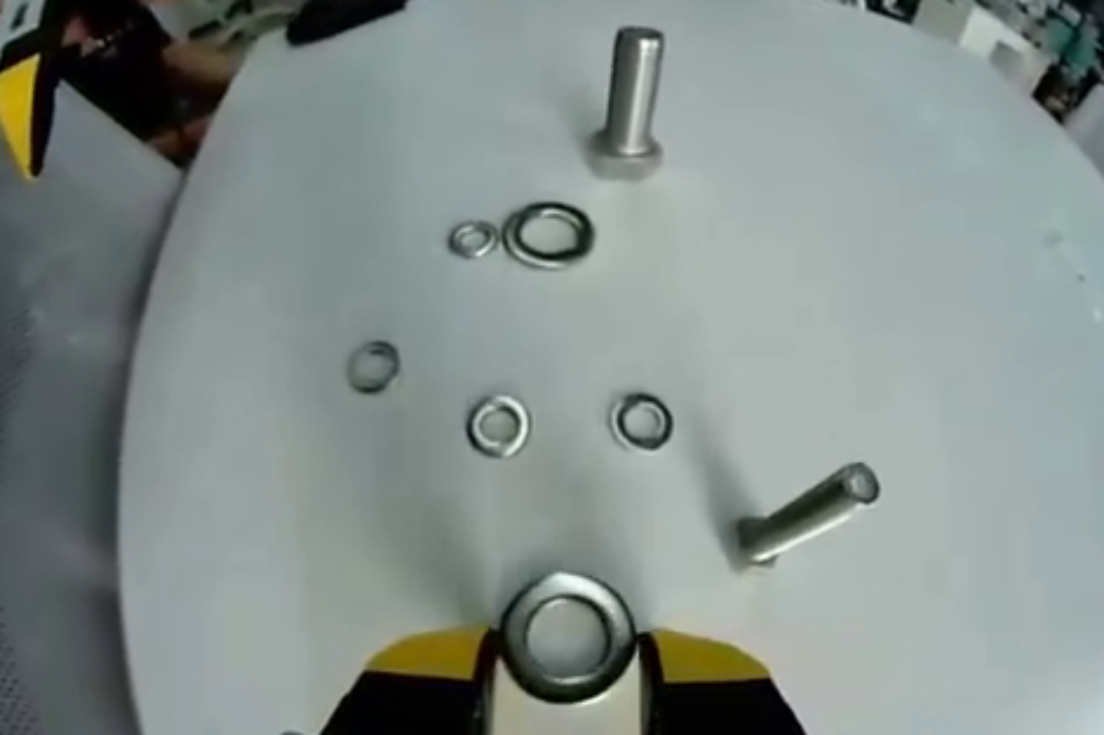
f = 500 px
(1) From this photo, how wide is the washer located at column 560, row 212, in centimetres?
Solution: 3
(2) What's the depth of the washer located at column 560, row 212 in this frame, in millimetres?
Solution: 185
